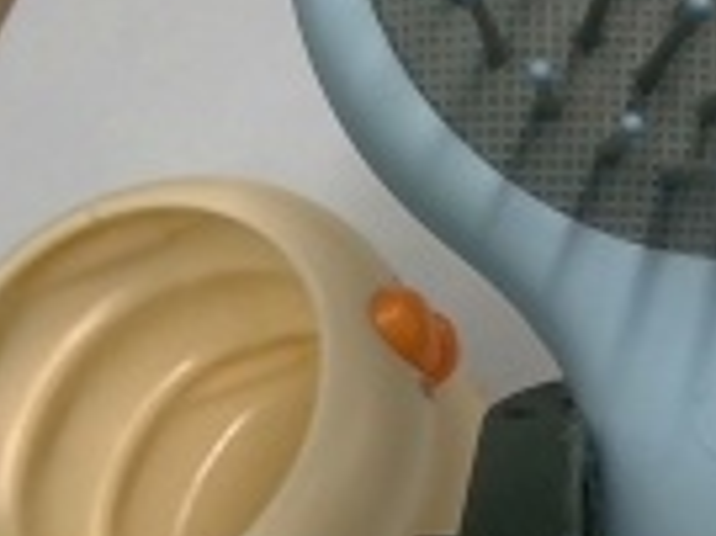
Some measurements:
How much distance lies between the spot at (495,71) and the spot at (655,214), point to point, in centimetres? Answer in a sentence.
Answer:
The 3D distance between the spot at (495,71) and the spot at (655,214) comes to 1.7 centimetres.
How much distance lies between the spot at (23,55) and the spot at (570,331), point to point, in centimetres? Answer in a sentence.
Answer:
The 3D distance between the spot at (23,55) and the spot at (570,331) comes to 36.0 centimetres.
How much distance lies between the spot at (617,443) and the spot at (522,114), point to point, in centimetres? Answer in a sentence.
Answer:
The 3D distance between the spot at (617,443) and the spot at (522,114) comes to 2.7 centimetres.
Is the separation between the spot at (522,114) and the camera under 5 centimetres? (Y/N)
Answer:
N
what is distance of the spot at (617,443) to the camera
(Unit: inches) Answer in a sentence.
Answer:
The depth of the spot at (617,443) is 3.5 inches.
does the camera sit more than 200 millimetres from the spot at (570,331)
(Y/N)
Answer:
N
